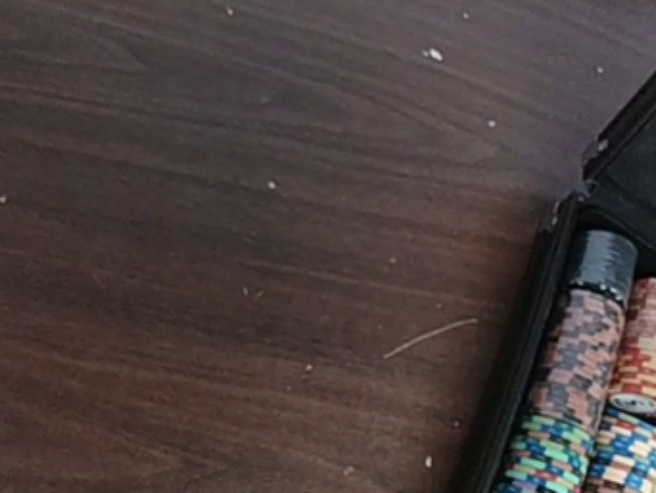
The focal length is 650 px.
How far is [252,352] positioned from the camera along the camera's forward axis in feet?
0.934

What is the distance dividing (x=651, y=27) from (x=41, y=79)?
45.9cm

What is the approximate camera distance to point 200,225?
299 mm

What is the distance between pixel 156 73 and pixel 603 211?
24.9 cm

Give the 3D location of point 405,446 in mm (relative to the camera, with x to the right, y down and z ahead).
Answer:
(35, 93, 289)

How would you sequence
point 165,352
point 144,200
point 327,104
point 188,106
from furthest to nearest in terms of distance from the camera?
point 327,104 → point 188,106 → point 144,200 → point 165,352

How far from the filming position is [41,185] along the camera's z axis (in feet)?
0.924

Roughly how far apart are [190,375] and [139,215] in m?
0.077

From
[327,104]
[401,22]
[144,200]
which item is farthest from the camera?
[401,22]

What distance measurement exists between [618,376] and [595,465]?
1.90 inches

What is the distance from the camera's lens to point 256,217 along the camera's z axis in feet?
1.010

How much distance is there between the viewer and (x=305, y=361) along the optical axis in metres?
0.290

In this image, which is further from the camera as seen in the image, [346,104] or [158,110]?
[346,104]

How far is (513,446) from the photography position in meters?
0.273

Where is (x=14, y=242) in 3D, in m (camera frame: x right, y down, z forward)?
(-0.142, 0.000, 0.269)

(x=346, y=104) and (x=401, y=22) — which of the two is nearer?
(x=346, y=104)

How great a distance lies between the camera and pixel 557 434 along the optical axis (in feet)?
0.868

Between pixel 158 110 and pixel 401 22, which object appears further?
pixel 401 22

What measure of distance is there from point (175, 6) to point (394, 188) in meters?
0.160

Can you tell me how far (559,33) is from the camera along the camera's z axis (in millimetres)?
426

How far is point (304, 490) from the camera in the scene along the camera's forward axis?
0.269 m

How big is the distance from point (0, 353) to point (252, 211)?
135 millimetres

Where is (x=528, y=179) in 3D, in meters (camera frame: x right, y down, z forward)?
(0.118, -0.039, 0.367)
